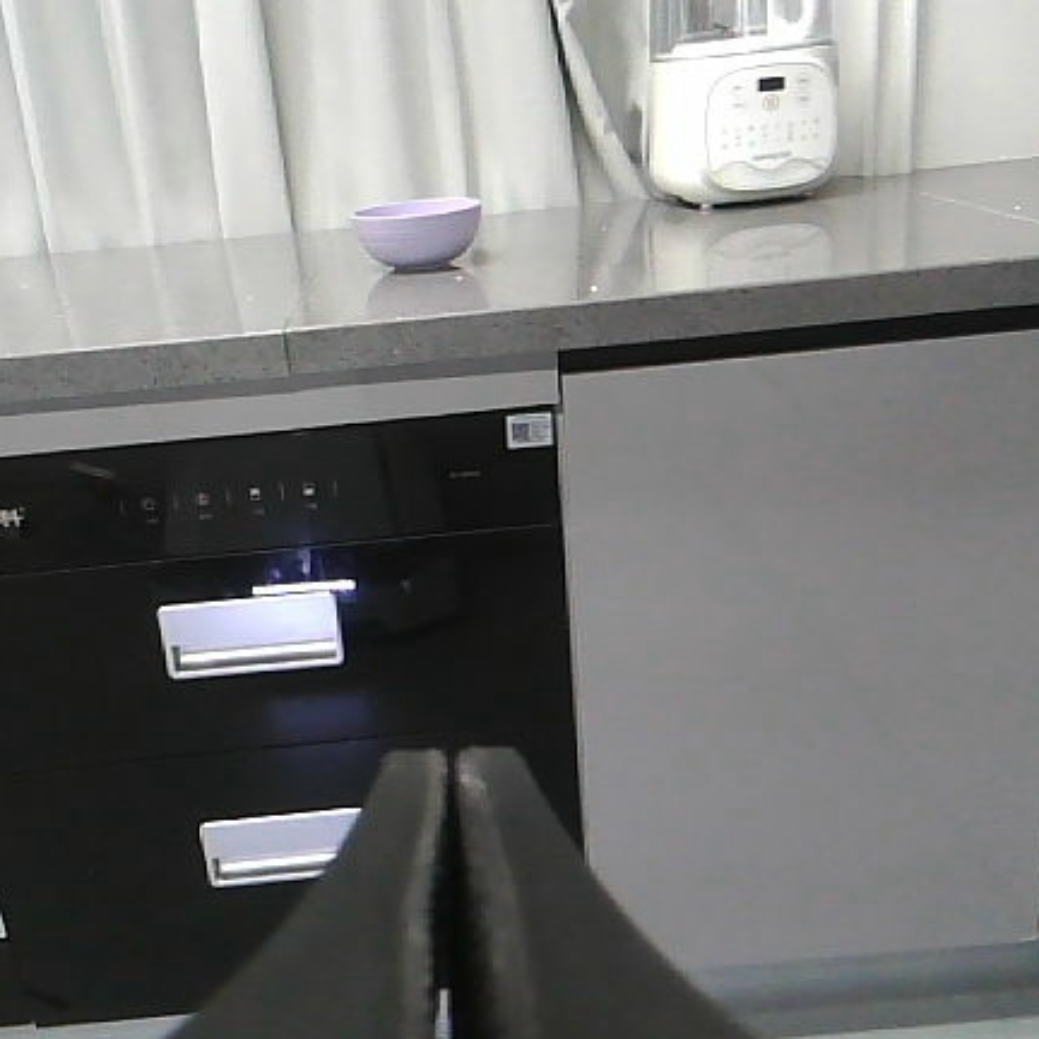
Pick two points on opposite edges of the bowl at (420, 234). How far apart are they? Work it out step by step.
Real span ≈ 11.1 cm
Opposite edges: (361, 240), (473, 229)
Apparent span = √((473 - 361)² + (240 - 229)²) = 113 px
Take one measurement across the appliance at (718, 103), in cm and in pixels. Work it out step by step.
Real span ≈ 21.5 cm
Opposite edges: (650, 103), (835, 103)
Apparent span = 835 - 650 = 185 px
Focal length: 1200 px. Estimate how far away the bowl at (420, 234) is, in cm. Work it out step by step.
Depth = focal length · real span / apparent span = 1200 · 11.1 / 113 = 117.9 cm
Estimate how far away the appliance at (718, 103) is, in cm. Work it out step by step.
Depth = focal length · real span / apparent span = 1200 · 21.5 / 185 = 139.5 cm
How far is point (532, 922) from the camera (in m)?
0.086
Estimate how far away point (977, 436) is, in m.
1.045
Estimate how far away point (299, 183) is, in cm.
158.3
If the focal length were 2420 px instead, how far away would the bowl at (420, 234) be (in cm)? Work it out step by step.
Depth = focal length · real span / apparent span = 2420 · 11.1 / 113 = 237.7 cm
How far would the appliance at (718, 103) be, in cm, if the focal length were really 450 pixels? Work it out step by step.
Depth = focal length · real span / apparent span = 450 · 21.5 / 185 = 52.3 cm
